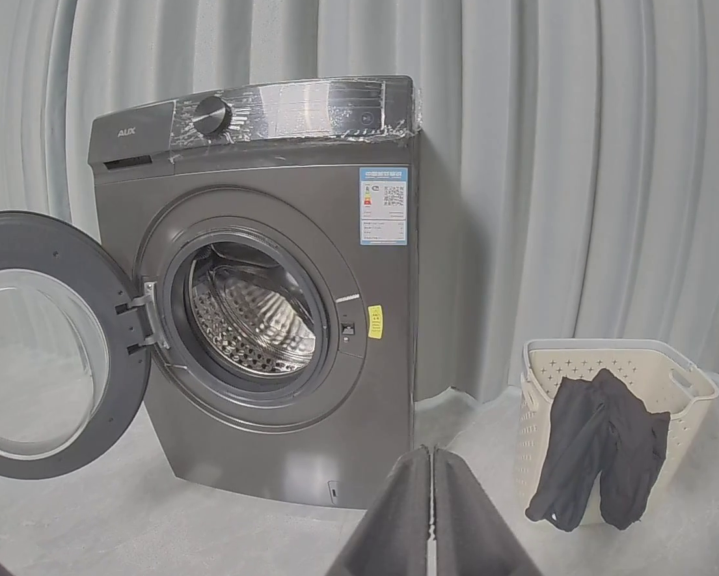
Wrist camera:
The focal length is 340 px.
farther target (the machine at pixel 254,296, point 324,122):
The machine at pixel 254,296
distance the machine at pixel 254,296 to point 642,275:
44.9 in
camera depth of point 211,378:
25.5 in
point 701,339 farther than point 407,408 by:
8.7 in
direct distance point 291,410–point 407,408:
8.6 in
